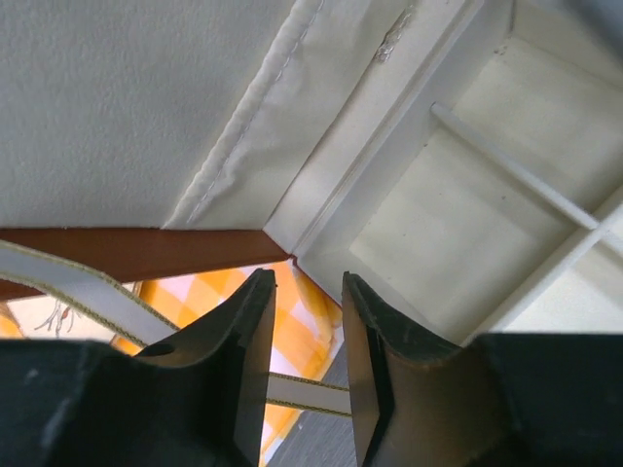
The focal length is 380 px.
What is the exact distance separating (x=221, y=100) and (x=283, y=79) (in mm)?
22

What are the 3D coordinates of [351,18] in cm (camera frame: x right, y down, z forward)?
(1.3, -7.3, 12.9)

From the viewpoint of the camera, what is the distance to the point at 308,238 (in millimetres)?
173

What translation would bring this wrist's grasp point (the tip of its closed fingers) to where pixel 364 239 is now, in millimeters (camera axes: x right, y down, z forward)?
(31, -16, 56)

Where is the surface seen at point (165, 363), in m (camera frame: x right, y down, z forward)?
(-0.025, 0.022, 0.064)

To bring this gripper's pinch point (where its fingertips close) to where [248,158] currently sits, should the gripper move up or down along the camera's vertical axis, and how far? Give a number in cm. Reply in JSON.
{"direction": "up", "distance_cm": 4.7}

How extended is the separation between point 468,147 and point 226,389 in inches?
6.24

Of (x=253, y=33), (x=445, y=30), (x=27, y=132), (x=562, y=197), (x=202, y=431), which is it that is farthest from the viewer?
(x=562, y=197)

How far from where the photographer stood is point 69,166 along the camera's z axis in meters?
0.105

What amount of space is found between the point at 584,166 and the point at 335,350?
0.155 metres

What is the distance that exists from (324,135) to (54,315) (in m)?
0.307

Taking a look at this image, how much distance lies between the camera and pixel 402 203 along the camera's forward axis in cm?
19.8

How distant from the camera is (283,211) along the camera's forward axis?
17.4cm

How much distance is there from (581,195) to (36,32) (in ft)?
0.645

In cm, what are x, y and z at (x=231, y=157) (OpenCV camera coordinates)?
(-2.9, -2.8, 13.6)

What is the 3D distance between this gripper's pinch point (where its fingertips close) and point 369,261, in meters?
0.067

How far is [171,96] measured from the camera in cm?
11.1

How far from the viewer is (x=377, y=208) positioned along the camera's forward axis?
0.659ft

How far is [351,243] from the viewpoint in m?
0.207

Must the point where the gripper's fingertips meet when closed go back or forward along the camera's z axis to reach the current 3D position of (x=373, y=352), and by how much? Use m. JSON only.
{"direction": "back", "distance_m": 0.067}

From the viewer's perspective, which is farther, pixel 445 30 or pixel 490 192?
pixel 490 192

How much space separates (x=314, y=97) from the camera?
0.464 ft

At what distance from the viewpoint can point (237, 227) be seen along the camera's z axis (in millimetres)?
167

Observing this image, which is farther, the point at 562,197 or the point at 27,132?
the point at 562,197

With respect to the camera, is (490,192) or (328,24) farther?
(490,192)

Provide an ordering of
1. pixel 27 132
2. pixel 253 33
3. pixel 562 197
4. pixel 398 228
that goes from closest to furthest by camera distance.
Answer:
pixel 27 132 → pixel 253 33 → pixel 562 197 → pixel 398 228

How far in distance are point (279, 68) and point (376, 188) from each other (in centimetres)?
7.7
